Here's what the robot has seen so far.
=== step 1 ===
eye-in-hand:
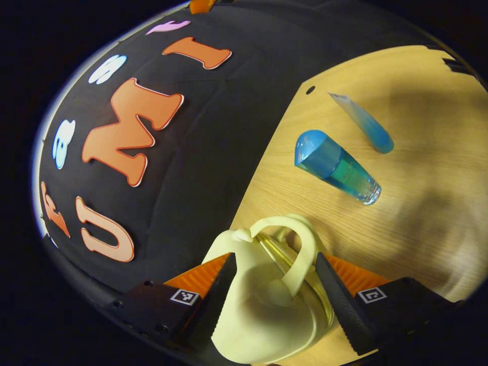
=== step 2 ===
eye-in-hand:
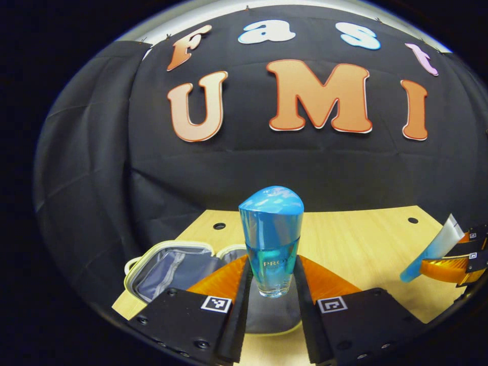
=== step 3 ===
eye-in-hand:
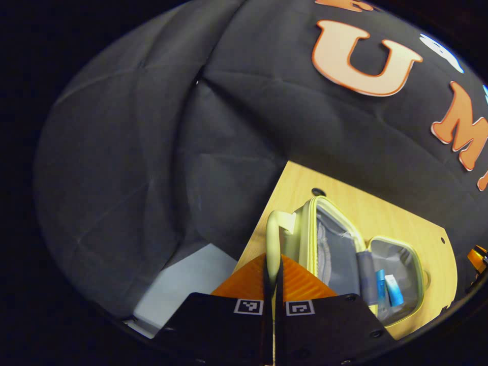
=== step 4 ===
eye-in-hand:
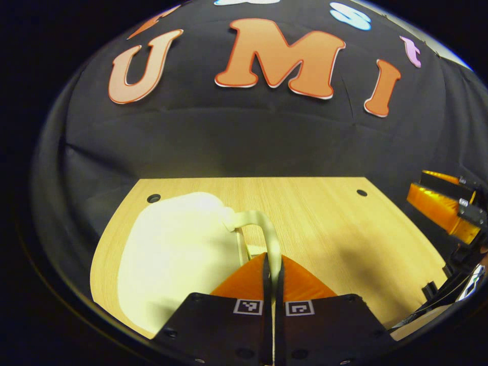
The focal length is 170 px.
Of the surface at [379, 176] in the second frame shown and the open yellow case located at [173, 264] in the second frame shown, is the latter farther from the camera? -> Nope
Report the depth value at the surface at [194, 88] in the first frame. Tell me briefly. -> 0.517 m, roughly.
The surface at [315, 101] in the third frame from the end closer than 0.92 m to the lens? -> Yep
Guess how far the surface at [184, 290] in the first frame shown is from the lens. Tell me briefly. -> It's roughly 0.079 m from the lens.
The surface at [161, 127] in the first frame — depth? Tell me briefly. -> It's about 0.493 m away.
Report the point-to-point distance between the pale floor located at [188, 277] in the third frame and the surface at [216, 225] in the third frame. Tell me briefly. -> Around 0.428 m, point to point.
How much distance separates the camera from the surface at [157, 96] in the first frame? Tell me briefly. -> Maybe 0.455 m.
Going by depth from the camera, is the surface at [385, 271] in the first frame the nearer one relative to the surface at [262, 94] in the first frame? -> Yep
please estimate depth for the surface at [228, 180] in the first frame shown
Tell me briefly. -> Roughly 0.642 m from the viewpoint.
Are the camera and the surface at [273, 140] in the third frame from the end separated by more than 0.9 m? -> Nope
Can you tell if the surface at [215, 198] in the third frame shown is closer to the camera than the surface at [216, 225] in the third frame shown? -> Yep
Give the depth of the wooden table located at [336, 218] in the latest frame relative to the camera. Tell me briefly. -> 0.472 m, roughly.
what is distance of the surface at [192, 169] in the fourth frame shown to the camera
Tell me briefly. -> That's 0.641 m.
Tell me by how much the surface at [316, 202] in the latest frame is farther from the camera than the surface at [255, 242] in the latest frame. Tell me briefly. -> 0.150 m farther.
